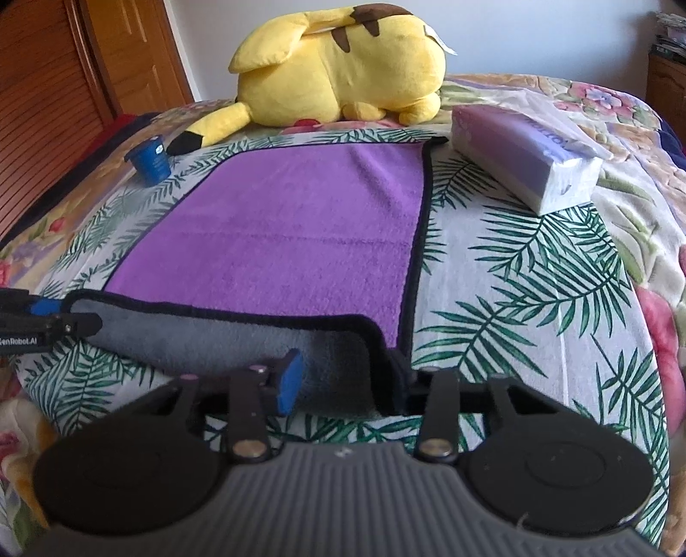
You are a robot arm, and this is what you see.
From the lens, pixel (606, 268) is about 18cm away.
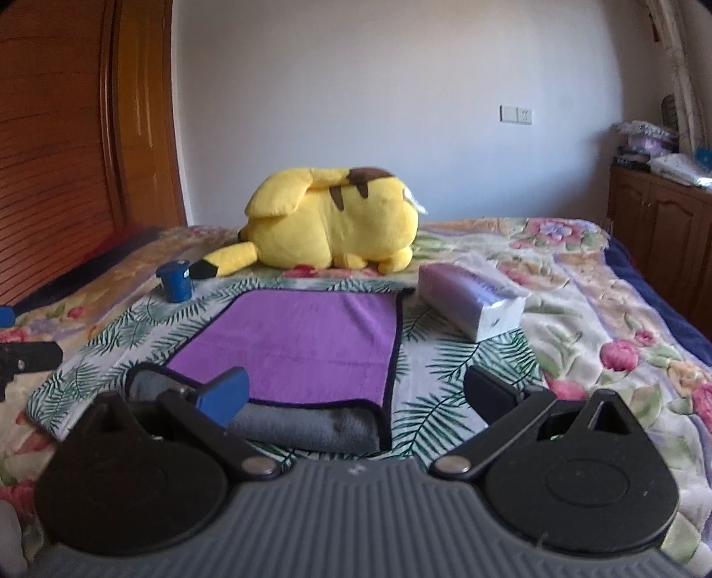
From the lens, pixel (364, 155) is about 155cm away.
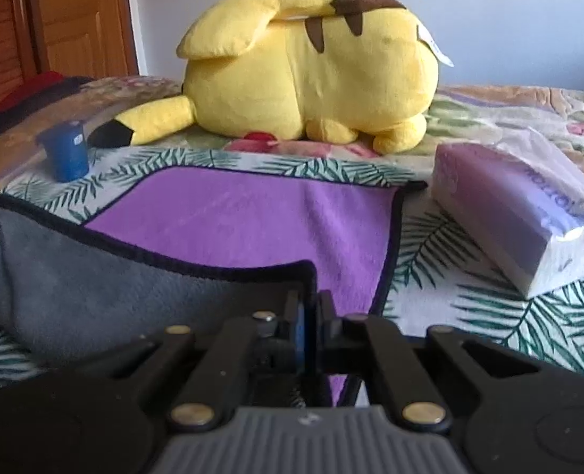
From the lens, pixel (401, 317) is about 24cm away.
